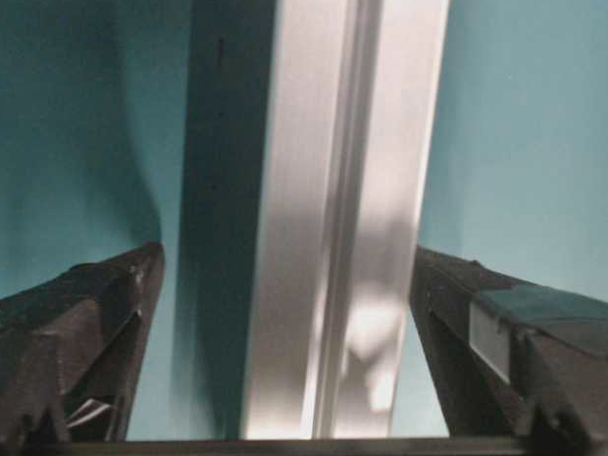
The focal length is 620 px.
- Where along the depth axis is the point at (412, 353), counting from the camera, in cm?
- 18.3 cm.
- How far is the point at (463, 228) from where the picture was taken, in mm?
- 165 mm.
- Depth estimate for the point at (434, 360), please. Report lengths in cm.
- 14.3 cm.
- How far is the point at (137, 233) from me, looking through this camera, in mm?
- 155 mm.
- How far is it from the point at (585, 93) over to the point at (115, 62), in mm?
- 117 mm.
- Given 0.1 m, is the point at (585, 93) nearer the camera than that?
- No.
